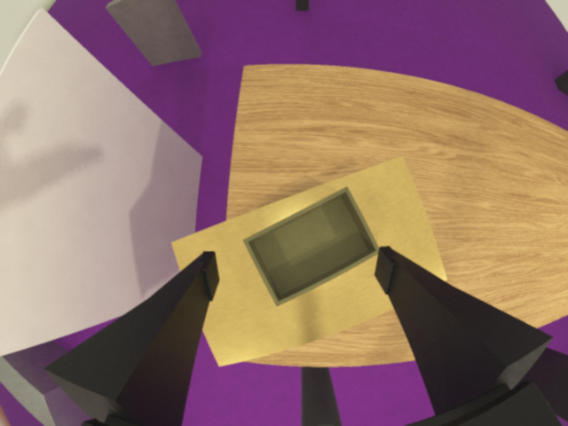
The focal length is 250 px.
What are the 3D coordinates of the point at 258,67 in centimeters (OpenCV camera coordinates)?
(-5.6, -31.9, 47.5)

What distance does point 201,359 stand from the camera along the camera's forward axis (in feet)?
3.391

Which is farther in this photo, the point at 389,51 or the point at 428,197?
the point at 389,51

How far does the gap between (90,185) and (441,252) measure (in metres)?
0.778

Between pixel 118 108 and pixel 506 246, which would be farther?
pixel 118 108

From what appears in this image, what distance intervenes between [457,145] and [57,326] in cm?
94.2

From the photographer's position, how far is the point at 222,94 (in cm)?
119.0

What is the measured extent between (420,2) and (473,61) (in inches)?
26.07

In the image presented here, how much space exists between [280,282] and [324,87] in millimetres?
394

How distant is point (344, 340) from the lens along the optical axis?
0.400 metres

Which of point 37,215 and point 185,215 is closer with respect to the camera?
point 37,215

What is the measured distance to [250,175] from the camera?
44.6cm

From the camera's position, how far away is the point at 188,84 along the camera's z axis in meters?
1.216

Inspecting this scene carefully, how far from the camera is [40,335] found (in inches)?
10.61

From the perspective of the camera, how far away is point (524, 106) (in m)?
1.079

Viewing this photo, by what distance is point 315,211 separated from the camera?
42.7 cm

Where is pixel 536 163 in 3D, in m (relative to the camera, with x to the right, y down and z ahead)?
(0.690, -0.135, 0.408)
